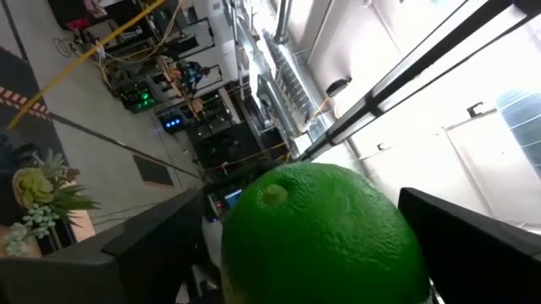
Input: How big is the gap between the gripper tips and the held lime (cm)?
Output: 3.7
